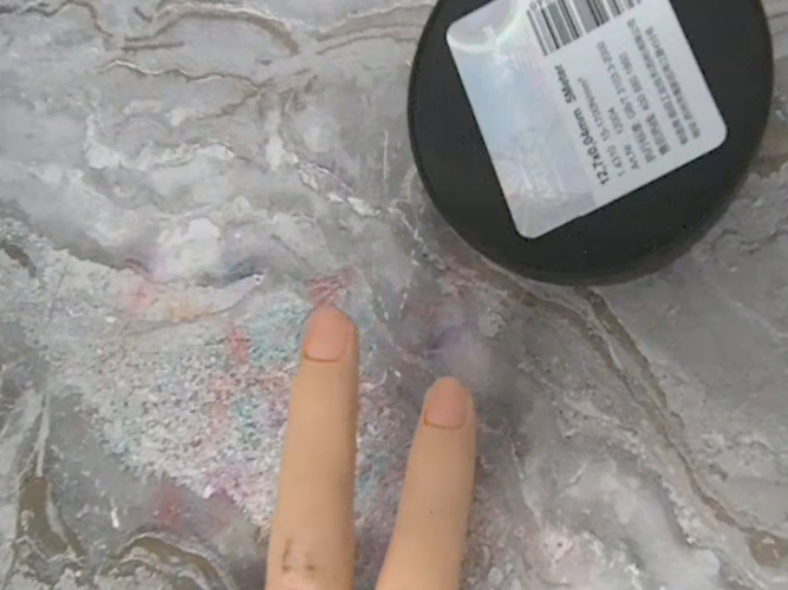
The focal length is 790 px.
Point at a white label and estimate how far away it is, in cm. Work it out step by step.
Position in the image: (593, 109)
Edges: (480, 127), (684, 35)
Apparent size = √((684 - 480)² + (127 - 35)²) = 224 px
Actual size ≈ 5.0 cm
Distance from the camera = focal length · actual size / apparent size = 790 · 5.0 / 224 = 17.6 cm
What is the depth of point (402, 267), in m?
0.21
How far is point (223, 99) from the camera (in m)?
0.23
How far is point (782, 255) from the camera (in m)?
0.19
